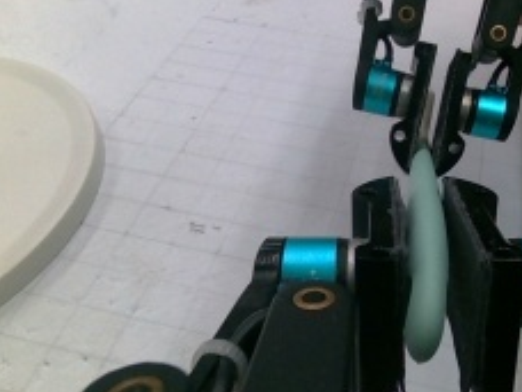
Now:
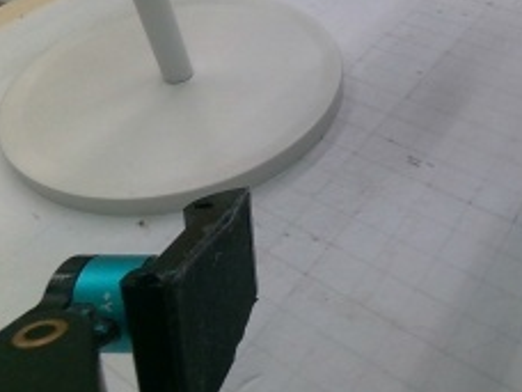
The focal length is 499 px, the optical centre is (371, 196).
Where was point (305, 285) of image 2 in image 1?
out of view
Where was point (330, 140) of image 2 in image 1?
[93, 224]
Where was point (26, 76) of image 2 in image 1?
out of view
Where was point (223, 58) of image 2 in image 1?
out of view
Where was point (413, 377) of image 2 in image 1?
out of view
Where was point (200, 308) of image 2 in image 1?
on the gripper
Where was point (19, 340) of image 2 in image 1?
on the gripper
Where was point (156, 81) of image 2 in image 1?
out of view
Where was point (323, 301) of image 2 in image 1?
out of view
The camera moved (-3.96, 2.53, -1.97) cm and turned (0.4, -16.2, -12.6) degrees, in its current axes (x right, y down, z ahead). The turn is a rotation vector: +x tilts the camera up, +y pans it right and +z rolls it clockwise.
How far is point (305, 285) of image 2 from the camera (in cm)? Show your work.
In image 1: out of view, so can't triangulate
Depth ~ 22.5 cm
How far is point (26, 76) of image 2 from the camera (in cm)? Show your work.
In image 1: out of view, so can't triangulate
Depth ~ 31.4 cm
